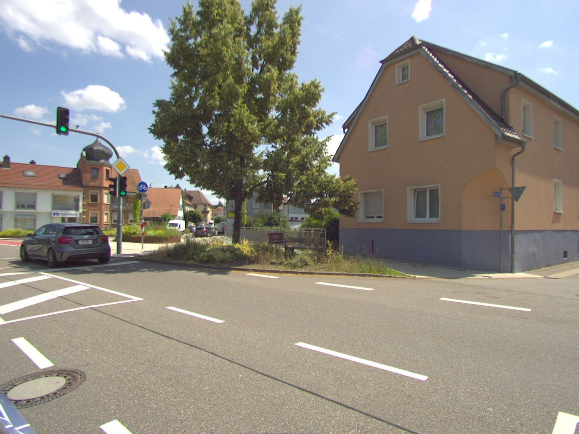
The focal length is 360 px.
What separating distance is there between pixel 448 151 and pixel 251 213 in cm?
4743

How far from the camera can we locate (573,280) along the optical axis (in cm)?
1160

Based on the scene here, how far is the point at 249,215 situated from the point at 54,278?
50.5m

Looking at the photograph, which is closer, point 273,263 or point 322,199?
point 273,263

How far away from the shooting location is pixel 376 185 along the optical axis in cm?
1669

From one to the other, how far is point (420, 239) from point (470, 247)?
193 centimetres

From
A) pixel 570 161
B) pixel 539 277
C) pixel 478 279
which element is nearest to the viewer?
pixel 478 279

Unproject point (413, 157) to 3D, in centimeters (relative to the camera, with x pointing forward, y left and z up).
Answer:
(1519, -517, 243)

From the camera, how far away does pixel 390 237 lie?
16009 mm

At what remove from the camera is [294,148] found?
1345 cm

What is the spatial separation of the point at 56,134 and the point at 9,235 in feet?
102

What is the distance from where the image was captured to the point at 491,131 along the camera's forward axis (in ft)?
42.0

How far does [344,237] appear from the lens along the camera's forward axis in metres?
18.2

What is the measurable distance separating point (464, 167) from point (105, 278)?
12480 millimetres

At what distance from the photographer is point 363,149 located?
17361 mm

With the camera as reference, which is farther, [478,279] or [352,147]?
[352,147]

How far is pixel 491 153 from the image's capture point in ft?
41.8

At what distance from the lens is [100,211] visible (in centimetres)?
4979

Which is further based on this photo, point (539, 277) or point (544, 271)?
point (544, 271)

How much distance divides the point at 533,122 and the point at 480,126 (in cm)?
351

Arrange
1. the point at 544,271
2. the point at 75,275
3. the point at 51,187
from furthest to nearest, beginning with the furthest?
the point at 51,187 → the point at 544,271 → the point at 75,275

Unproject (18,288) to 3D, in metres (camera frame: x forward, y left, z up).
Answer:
(7.76, 5.94, -1.53)

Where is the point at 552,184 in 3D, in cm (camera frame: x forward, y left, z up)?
(1597, -1137, 135)
